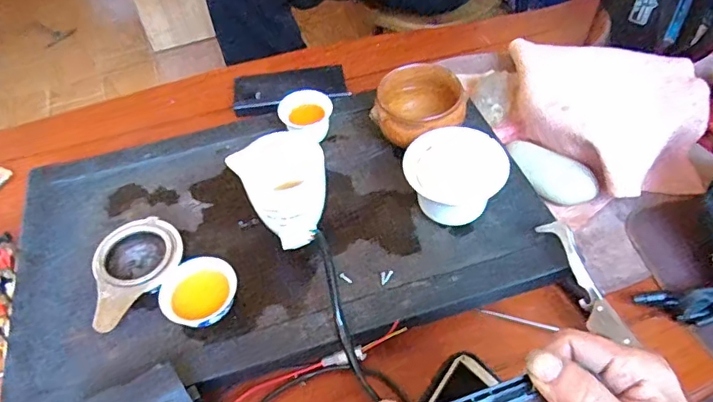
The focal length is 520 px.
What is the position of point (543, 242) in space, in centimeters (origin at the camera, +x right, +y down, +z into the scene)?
(16.9, 3.8, 47.3)

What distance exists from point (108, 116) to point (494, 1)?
0.819 meters

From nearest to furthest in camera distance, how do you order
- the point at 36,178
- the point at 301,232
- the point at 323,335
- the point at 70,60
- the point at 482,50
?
the point at 323,335, the point at 301,232, the point at 36,178, the point at 482,50, the point at 70,60

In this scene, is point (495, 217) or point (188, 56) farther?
point (188, 56)

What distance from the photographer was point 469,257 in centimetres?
47.8

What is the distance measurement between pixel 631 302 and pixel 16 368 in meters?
0.546

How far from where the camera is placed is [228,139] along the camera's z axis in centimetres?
60.5

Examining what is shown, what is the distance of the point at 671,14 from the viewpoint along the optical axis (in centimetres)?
58.6

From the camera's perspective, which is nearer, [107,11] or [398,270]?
[398,270]

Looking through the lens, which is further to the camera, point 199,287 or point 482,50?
point 482,50

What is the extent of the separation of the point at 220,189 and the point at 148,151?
108 mm

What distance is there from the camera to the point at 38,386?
17.01 inches

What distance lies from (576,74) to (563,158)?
10.3cm

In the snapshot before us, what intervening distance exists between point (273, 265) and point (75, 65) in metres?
1.394

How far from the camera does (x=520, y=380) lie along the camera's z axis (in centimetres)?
27.9

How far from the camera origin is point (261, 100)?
674 mm

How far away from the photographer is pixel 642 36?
0.616 metres

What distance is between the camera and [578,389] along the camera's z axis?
0.256 m

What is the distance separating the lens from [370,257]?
0.495 metres

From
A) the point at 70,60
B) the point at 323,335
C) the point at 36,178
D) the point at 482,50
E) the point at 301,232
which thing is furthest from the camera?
the point at 70,60

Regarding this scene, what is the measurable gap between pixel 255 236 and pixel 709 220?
0.423 m

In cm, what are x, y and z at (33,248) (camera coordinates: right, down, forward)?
(-31.9, 4.7, 51.7)

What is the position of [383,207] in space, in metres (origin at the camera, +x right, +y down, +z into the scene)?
(0.027, 0.007, 0.531)
